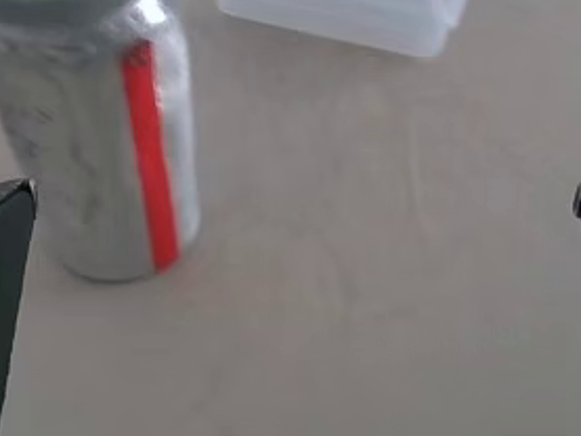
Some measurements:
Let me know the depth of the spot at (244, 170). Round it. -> 11 inches
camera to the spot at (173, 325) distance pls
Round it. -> 10 inches
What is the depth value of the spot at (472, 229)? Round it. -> 11 inches
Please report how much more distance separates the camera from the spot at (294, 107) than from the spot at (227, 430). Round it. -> 3 inches
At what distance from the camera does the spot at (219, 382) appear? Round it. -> 9 inches
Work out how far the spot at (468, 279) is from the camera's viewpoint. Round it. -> 10 inches
